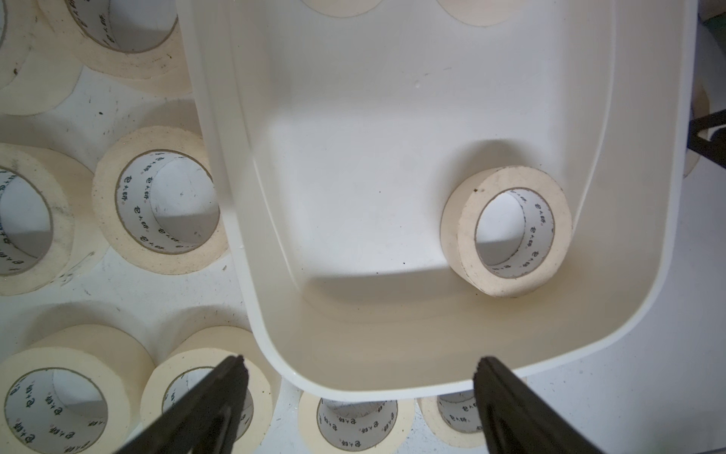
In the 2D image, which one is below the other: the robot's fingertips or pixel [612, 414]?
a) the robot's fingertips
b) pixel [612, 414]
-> b)
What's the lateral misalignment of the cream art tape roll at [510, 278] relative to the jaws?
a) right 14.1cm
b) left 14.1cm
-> a)
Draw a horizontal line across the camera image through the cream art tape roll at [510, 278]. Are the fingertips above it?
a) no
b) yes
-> a)
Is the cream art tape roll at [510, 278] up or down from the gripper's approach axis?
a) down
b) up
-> a)
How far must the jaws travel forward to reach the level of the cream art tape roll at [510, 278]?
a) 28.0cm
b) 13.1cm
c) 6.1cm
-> b)
